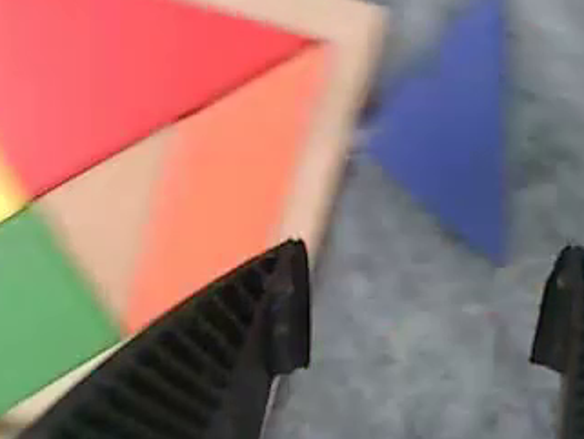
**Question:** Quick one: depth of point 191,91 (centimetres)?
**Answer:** I'd say 18.3 cm.

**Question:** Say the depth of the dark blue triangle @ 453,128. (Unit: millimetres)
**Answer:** Depth: 191 mm.

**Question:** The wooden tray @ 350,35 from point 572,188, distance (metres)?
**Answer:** Around 0.069 m.

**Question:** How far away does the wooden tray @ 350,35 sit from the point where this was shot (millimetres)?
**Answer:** Approximately 182 mm.

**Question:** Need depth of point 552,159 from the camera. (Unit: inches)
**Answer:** The depth is 7.8 in.

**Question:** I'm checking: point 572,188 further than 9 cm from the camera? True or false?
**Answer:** true

